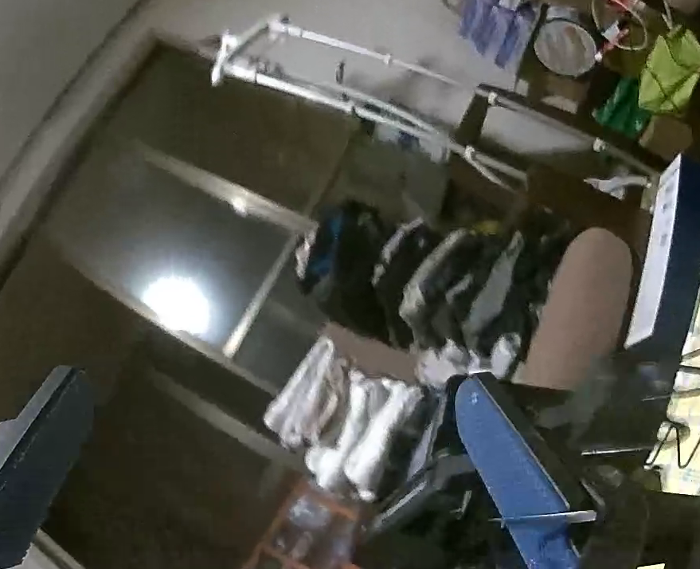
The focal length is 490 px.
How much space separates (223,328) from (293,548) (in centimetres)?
94.1

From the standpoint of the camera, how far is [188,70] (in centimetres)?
208.4

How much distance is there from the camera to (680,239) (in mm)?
781

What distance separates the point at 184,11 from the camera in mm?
2066

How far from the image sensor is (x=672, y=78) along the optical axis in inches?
40.35

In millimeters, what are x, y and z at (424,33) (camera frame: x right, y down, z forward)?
(349, -1054, 1897)

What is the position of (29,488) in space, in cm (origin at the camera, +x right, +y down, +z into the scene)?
(-6.0, 4.2, 7.5)

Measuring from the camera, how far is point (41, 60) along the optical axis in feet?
5.74

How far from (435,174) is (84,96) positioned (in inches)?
65.39

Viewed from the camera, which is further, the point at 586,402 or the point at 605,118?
the point at 605,118

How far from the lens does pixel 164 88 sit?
2.07 meters

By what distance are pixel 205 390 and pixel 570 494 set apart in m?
1.91

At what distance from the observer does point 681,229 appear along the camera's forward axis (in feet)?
2.58

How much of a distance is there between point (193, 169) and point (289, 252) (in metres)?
0.57

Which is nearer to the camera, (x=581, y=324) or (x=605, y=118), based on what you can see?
(x=581, y=324)

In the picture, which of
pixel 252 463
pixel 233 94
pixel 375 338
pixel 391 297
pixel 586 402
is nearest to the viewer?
pixel 586 402

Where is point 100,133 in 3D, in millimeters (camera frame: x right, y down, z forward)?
(-1171, -706, 2030)

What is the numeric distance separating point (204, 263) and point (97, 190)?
0.65m

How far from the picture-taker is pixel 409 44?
6.200ft

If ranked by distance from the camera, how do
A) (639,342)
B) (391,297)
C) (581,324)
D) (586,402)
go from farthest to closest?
(391,297) → (581,324) → (639,342) → (586,402)

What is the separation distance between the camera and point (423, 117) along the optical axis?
1.81m

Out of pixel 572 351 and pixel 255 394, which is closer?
pixel 572 351

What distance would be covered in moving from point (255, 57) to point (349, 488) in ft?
4.04
